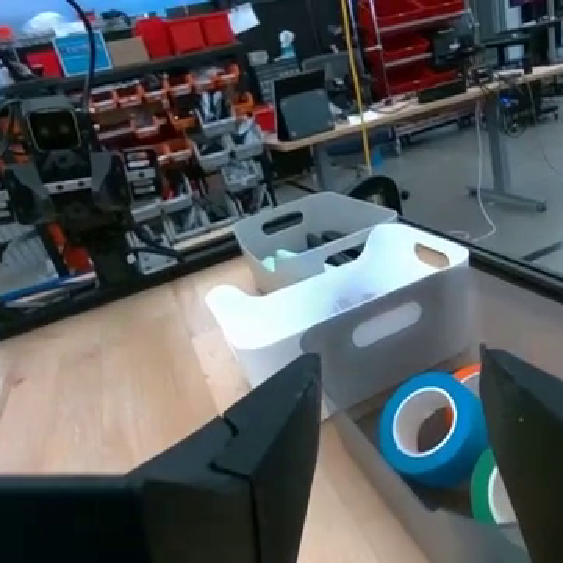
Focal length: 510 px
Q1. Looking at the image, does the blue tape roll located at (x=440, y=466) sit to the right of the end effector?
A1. yes

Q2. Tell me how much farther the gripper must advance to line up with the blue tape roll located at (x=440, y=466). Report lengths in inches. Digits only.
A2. 4.8

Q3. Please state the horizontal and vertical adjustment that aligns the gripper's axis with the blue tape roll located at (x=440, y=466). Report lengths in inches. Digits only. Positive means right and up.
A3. (1.5, -5.1)

